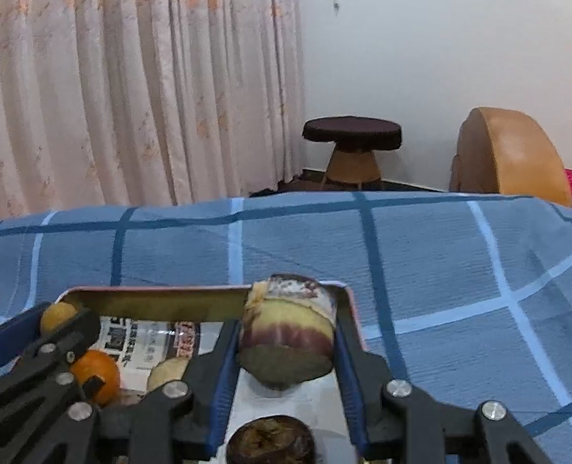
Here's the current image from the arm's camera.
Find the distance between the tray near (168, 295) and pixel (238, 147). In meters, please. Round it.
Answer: 1.80 m
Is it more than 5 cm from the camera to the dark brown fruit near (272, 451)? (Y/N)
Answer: Y
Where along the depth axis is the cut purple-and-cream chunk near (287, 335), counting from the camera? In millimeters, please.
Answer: The camera is 93 mm from the cut purple-and-cream chunk near (287, 335).
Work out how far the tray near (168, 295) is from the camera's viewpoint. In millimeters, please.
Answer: 195 mm.
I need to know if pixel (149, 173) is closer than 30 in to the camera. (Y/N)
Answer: N
